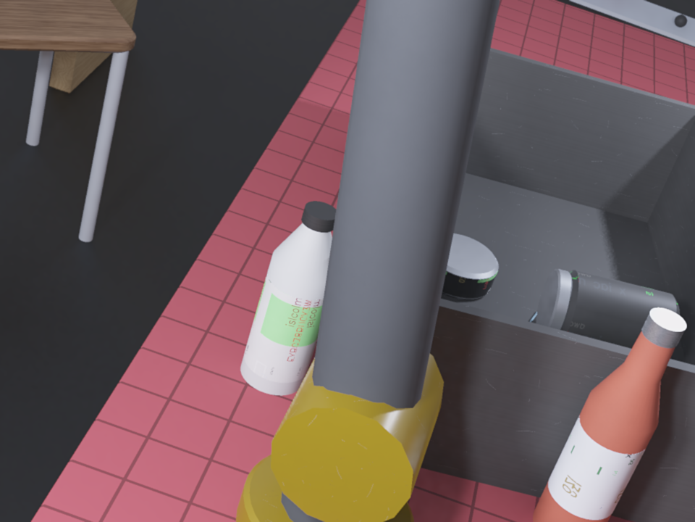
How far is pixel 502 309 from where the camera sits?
4.589 feet

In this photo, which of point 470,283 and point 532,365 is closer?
point 532,365

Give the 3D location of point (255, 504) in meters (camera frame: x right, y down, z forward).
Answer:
(-0.072, 0.189, 1.001)

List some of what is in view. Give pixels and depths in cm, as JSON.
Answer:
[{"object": "can", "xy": [469, 269], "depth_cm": 138.0}]

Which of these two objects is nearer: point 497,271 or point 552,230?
point 497,271

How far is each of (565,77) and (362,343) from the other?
2.549ft

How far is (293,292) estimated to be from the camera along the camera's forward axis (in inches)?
43.93

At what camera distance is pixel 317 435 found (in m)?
0.92

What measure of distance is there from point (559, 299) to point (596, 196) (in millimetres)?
388

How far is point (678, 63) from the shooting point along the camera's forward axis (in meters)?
2.23

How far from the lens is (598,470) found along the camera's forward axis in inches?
41.67

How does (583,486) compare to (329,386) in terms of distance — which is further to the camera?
(583,486)

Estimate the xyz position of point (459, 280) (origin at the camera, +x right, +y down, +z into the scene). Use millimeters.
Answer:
(120, 21, 1374)

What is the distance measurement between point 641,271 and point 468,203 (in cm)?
22.5

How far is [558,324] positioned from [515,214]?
0.31 metres

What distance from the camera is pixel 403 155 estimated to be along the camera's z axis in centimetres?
82.1

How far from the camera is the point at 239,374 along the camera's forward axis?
3.893 ft

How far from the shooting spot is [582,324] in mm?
1304
